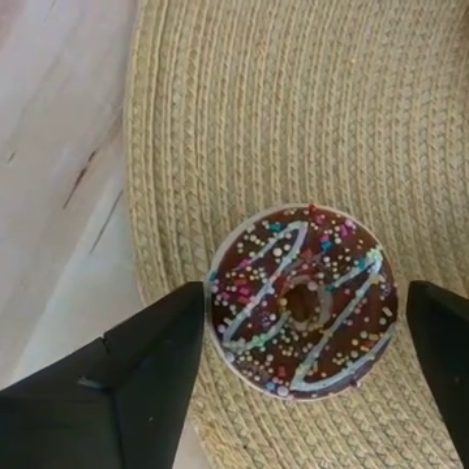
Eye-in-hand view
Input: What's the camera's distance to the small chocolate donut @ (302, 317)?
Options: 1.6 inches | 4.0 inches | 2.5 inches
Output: 4.0 inches
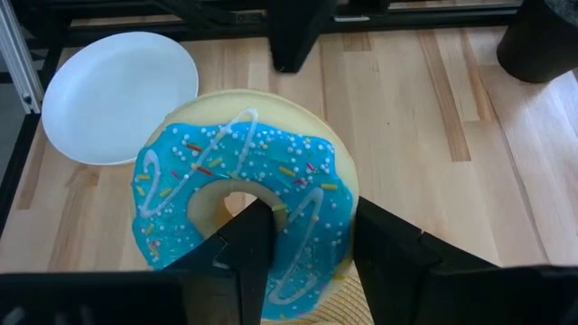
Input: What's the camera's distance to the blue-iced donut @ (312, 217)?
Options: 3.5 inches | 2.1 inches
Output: 3.5 inches
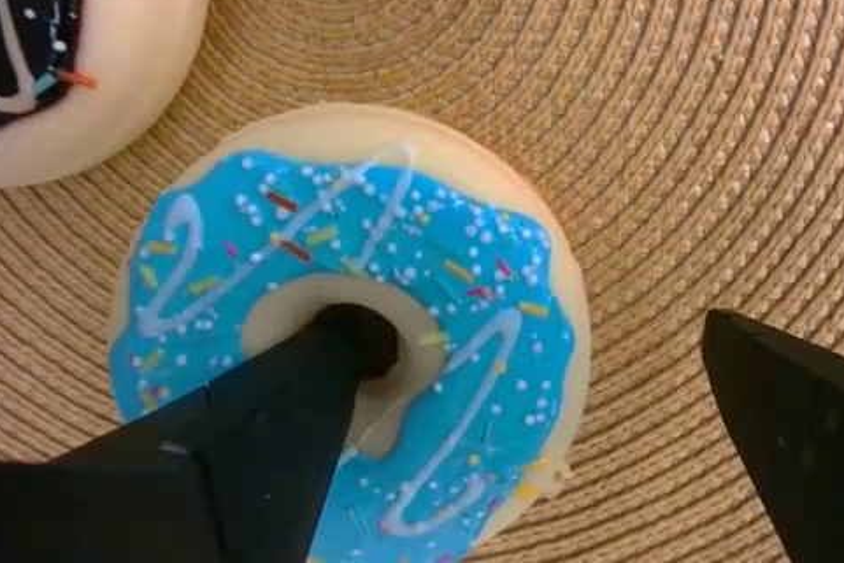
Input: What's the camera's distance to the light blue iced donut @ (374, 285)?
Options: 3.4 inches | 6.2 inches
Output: 3.4 inches
